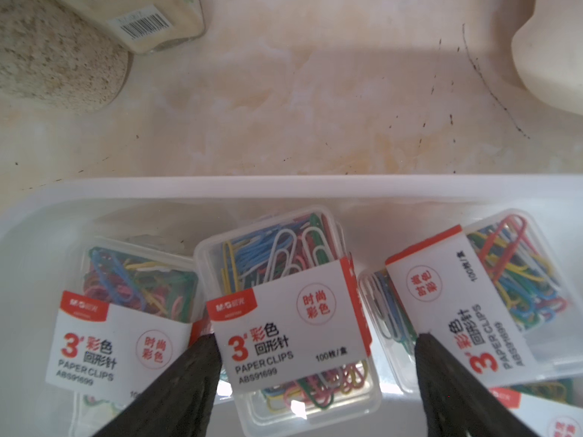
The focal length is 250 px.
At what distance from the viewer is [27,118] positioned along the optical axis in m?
0.149

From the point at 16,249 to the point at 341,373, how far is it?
0.110 meters

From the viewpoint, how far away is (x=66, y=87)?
4.70 inches

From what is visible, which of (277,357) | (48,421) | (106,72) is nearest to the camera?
(277,357)

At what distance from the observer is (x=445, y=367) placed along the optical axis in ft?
0.242

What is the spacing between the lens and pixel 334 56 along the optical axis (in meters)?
0.123

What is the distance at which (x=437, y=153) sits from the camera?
4.76 inches

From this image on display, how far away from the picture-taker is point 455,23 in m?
0.114

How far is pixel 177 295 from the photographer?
9.1 centimetres

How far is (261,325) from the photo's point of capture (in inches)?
3.29

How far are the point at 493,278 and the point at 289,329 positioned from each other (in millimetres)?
79

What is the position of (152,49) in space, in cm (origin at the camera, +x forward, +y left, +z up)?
(13.1, 7.0, 8.1)

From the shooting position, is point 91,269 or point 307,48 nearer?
point 91,269

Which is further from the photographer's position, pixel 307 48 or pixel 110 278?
pixel 307 48

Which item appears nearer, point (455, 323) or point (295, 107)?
point (455, 323)

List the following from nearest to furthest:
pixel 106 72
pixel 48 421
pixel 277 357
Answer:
1. pixel 277 357
2. pixel 48 421
3. pixel 106 72

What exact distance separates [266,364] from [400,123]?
0.116 m

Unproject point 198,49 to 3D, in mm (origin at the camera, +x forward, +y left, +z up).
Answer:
(132, 48, 82)

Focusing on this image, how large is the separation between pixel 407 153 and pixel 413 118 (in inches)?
0.66

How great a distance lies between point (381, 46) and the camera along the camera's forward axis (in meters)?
0.120

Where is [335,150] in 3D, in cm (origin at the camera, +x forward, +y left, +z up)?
(12.8, -2.3, 3.3)

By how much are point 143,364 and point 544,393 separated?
15.8cm

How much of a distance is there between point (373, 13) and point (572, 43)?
0.081 meters
